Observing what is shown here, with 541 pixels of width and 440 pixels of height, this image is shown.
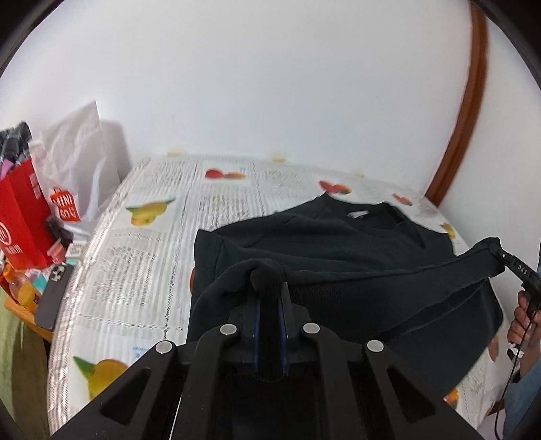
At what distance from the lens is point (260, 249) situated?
0.816 ft

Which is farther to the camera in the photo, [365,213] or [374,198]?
[374,198]

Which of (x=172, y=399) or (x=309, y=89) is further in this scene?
(x=309, y=89)

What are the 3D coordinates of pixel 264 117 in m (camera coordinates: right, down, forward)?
(-0.004, -0.252, 0.403)

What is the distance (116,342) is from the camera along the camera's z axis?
0.455ft

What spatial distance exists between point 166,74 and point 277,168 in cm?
32.6

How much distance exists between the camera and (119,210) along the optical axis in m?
0.263

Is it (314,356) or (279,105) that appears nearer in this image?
(314,356)

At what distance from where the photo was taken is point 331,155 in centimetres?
48.4

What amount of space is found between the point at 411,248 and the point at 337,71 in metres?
0.395

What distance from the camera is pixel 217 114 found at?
1.261 feet

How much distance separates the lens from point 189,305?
188 millimetres

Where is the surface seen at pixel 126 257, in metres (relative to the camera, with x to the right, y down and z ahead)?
(-0.169, 0.029, 0.209)

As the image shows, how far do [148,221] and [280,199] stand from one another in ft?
0.701

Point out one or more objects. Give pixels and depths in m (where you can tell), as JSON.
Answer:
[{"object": "black sweatshirt", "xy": [338, 247]}, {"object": "red shopping bag", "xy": [20, 217]}, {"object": "dark phone", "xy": [54, 294]}, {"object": "fruit-print cloth", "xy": [142, 271], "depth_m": 0.203}, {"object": "white bag", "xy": [74, 162]}]

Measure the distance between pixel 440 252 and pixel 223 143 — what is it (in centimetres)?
50.5

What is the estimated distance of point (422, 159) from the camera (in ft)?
1.654

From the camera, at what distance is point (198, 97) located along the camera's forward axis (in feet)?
1.145
